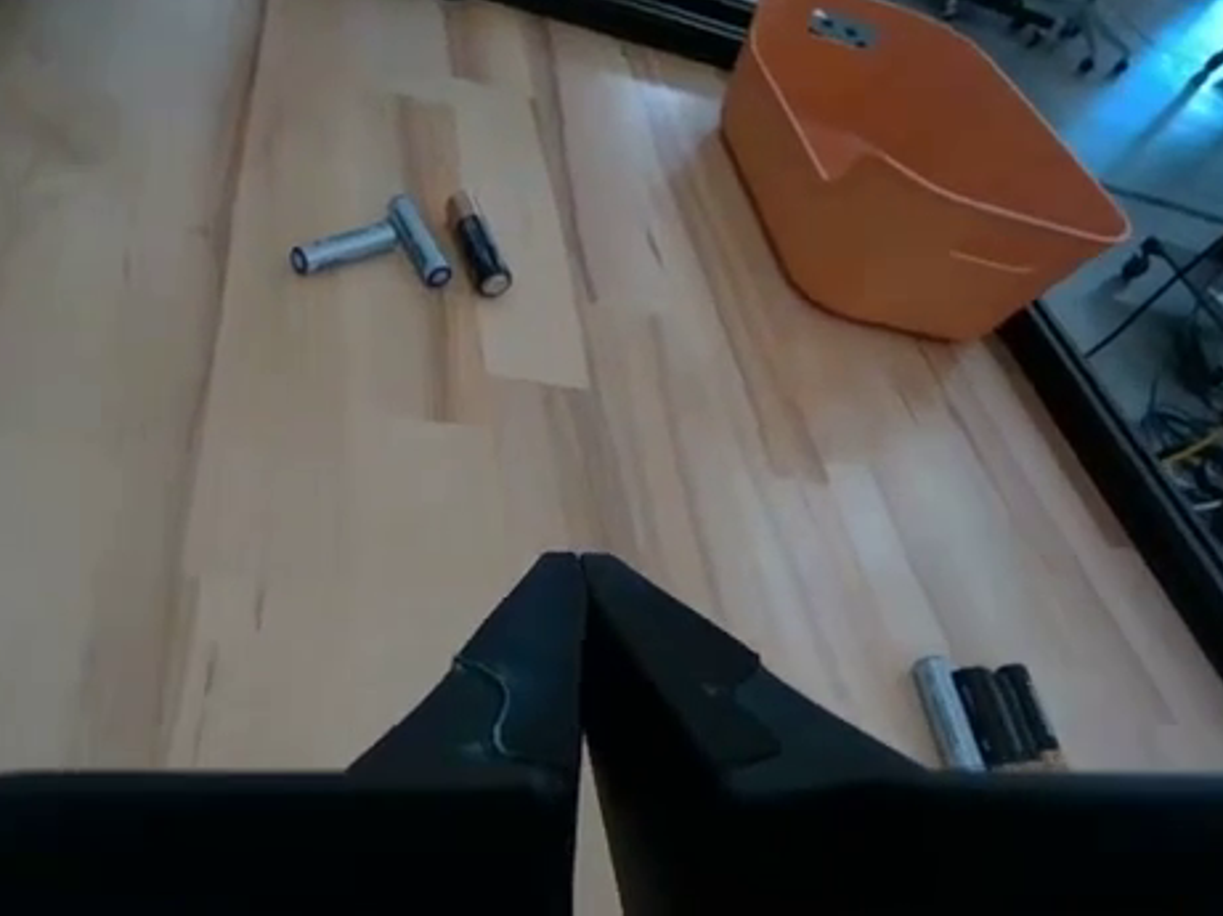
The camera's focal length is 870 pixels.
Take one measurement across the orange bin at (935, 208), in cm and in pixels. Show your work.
True span ≈ 20.2 cm
Edge pixels: (757, 11), (1011, 310)
Apparent span = √((1011 - 757)² + (310 - 11)²) = 392 px
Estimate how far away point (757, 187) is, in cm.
43.5
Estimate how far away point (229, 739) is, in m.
0.203
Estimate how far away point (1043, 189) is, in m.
0.418
